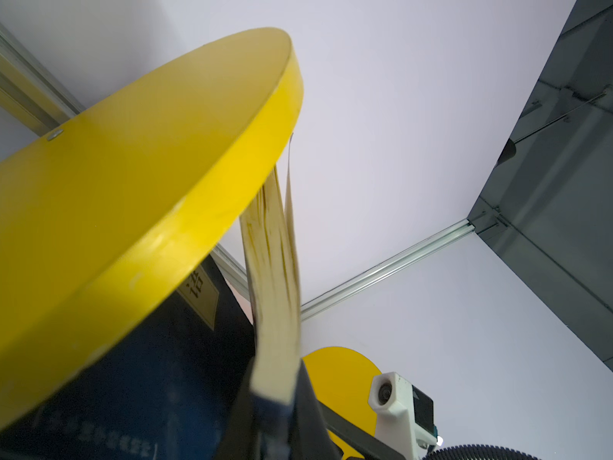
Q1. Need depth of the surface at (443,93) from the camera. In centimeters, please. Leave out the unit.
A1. 37.1

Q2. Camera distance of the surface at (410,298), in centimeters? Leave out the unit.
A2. 69.6

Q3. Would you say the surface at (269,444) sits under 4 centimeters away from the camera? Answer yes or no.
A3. No

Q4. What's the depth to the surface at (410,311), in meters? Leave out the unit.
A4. 0.683

